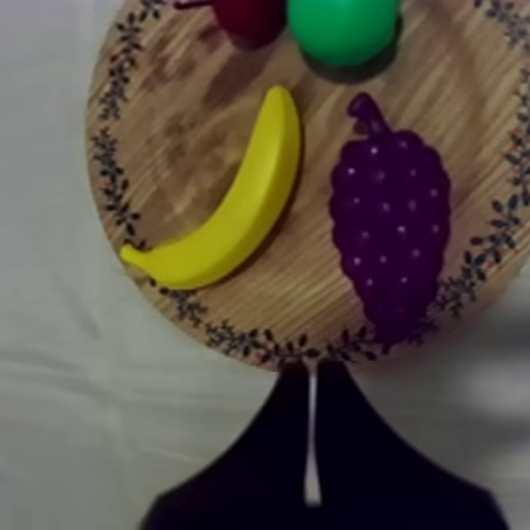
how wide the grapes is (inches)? 2.5 inches
